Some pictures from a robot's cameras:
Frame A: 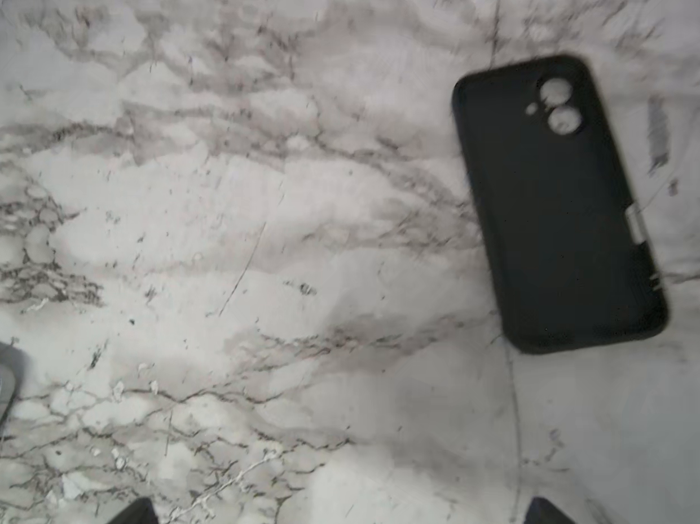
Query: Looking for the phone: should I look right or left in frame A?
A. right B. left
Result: A
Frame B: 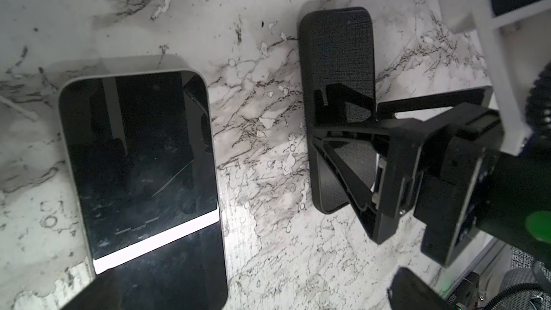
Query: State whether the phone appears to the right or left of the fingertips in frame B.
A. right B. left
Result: B
